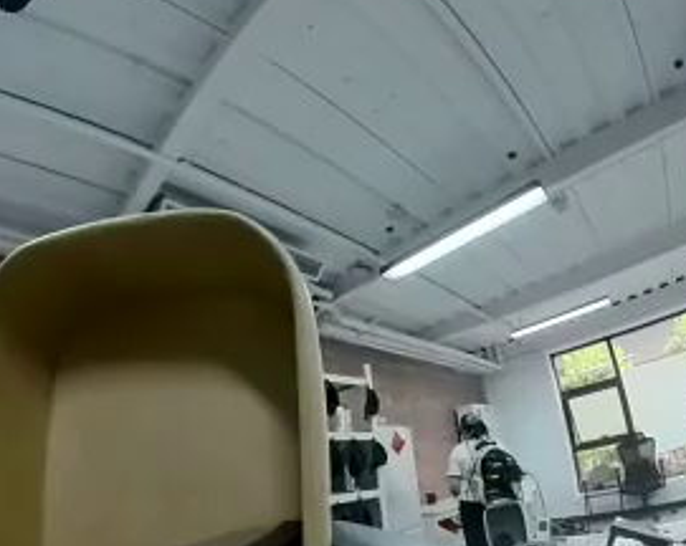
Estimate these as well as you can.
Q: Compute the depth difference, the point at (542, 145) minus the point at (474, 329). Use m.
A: -2.26 meters.
